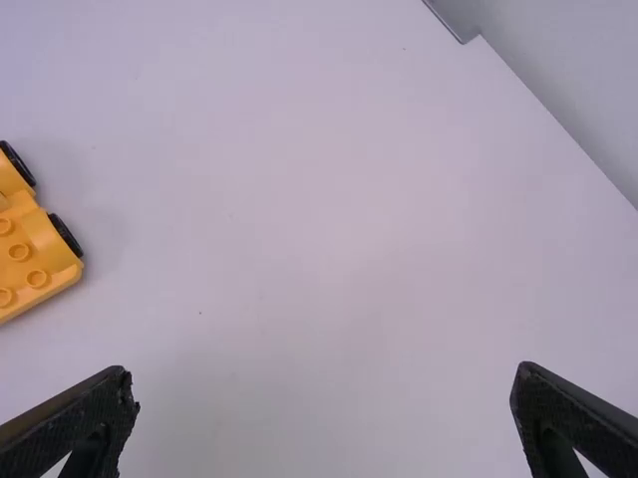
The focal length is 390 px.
range the point at 448,203 to the point at 74,248 (centimeters): 25.1
the point at 278,131 camera distance (centimeters): 27.5
viewer distance to the point at 215,260 (centimeters): 23.7
depth at the point at 74,248 (centimeters): 20.2
dist the point at 215,260 to the point at 438,83 (centimeters): 24.5
straight-line distance the point at 278,131 to the point at 502,115 (centimeters): 21.3
distance from camera to the point at 502,115 (centimeters): 35.2
